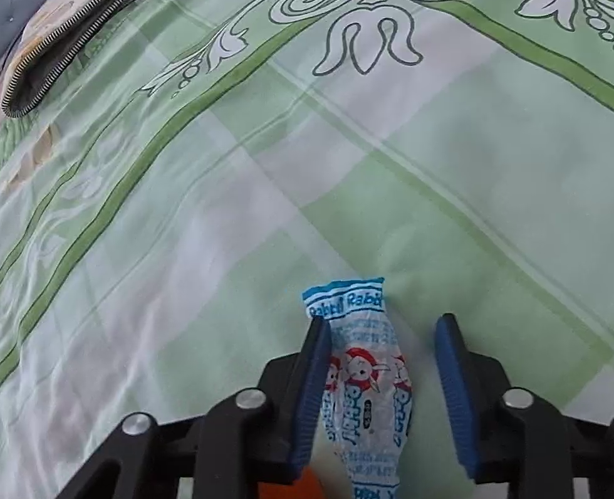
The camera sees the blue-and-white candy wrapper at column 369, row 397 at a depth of 10.8 cm.
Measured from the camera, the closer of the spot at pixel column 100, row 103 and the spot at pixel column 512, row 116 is the spot at pixel column 512, row 116.
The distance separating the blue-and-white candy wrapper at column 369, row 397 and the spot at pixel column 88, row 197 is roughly 23.4 cm.
